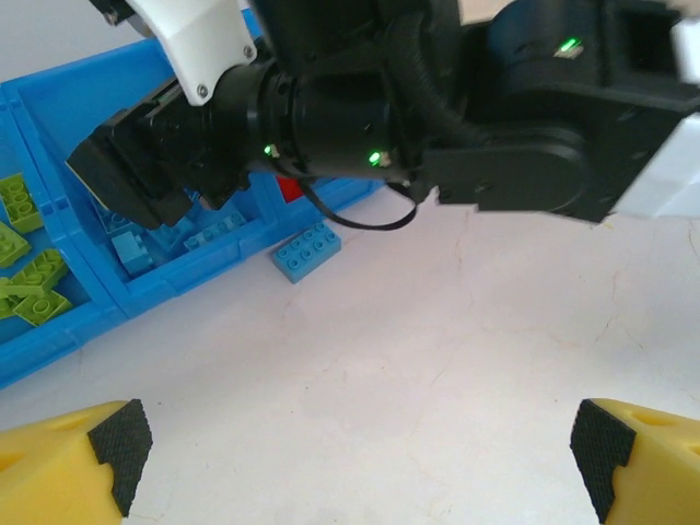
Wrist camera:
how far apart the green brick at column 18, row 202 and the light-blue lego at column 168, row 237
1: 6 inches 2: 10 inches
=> 1
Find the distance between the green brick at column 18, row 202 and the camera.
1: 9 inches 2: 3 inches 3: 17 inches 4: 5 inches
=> 3
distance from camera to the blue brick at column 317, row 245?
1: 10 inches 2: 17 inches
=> 2
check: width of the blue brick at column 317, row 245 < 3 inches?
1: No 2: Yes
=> 2
